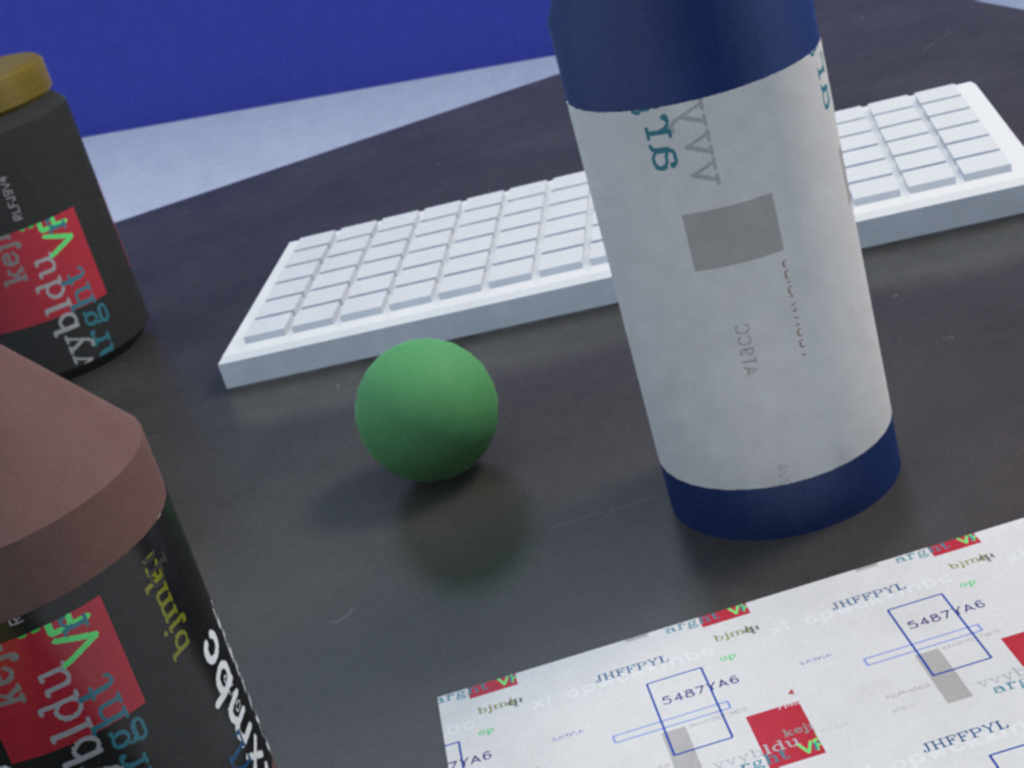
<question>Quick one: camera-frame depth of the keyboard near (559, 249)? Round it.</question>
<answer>Approx. 60 centimeters</answer>
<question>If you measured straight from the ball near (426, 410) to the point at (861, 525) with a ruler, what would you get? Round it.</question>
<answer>Approx. 13 centimeters</answer>
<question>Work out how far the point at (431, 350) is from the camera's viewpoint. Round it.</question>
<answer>Approx. 47 centimeters</answer>
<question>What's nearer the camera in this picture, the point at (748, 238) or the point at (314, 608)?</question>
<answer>The point at (748, 238)</answer>
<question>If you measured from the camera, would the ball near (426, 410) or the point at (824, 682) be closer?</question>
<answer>The point at (824, 682)</answer>
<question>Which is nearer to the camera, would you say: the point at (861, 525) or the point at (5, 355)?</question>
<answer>The point at (5, 355)</answer>
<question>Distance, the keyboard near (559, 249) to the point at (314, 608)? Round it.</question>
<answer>Approx. 21 centimeters</answer>
